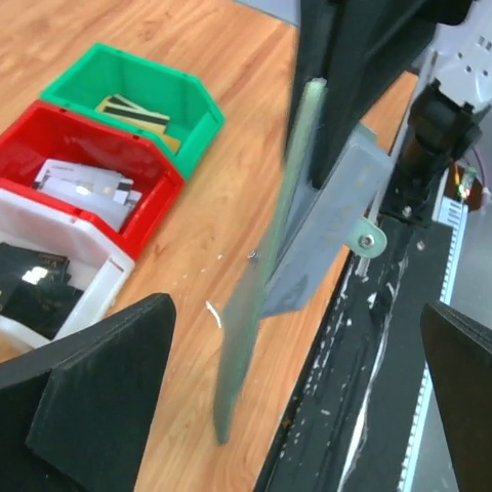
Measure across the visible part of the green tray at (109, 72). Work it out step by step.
Actual size ≈ 18.3 cm
Edges: (75, 63), (211, 139)
Apparent size = √((211 − 75)² + (139 − 63)²) = 156 px
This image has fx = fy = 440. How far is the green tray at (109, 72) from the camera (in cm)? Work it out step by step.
Distance from the camera = focal length × actual size ÷ apparent size = 440 × 18.3 ÷ 156 = 51.6 cm
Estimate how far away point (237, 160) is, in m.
0.598
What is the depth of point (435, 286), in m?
0.547
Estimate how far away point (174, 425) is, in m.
0.418
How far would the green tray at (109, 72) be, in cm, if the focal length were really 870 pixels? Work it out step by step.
Distance from the camera = focal length × actual size ÷ apparent size = 870 × 18.3 ÷ 156 = 102.1 cm
